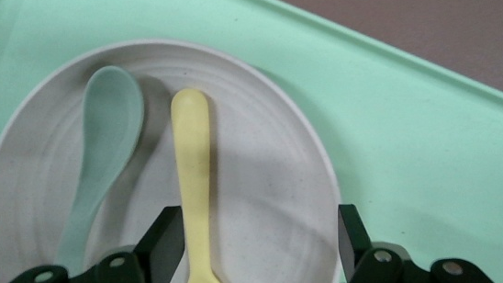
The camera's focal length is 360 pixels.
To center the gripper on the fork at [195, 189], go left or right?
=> left
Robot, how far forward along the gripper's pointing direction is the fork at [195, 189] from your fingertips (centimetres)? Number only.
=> 4
